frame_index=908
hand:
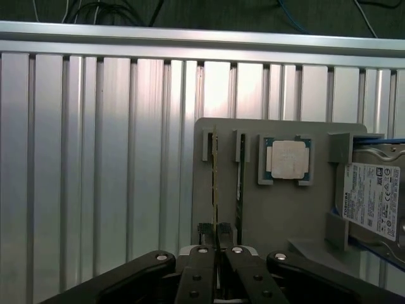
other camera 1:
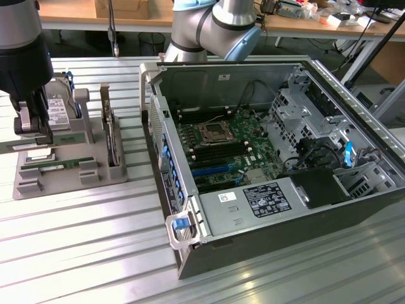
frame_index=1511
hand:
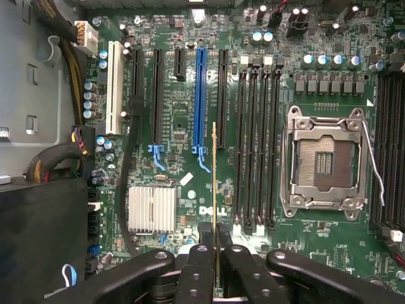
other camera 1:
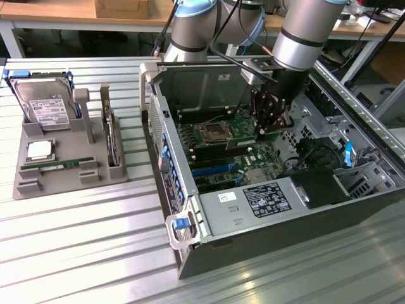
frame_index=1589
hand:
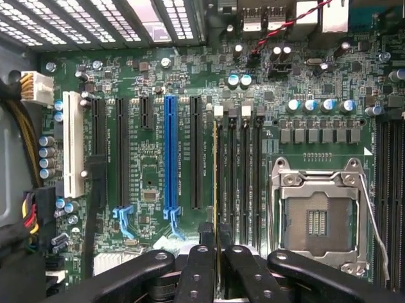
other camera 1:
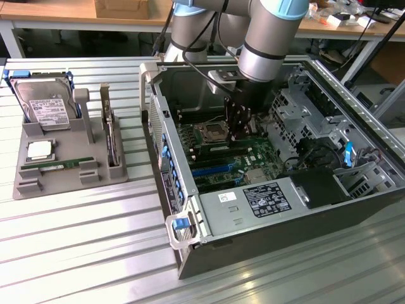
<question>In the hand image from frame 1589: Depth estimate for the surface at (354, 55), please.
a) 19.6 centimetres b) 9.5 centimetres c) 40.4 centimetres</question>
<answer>a</answer>
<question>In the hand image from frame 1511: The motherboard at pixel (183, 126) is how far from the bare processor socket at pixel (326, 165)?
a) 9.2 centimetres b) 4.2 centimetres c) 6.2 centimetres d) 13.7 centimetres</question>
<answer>d</answer>
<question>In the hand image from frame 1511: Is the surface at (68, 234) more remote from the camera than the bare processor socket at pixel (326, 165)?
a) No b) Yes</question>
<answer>a</answer>
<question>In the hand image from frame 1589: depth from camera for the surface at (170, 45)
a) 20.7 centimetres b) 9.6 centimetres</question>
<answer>a</answer>
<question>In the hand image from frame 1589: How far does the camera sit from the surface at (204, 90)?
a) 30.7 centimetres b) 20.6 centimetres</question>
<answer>b</answer>
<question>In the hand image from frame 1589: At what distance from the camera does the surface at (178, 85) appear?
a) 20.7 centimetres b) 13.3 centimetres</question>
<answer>a</answer>
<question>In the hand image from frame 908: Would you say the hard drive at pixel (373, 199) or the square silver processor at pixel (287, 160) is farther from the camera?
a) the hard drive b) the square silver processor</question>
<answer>b</answer>
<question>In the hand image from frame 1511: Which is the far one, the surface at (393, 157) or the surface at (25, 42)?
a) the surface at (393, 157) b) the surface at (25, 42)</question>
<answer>a</answer>
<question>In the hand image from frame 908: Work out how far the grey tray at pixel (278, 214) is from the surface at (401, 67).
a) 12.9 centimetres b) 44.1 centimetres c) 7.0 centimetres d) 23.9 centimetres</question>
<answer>d</answer>
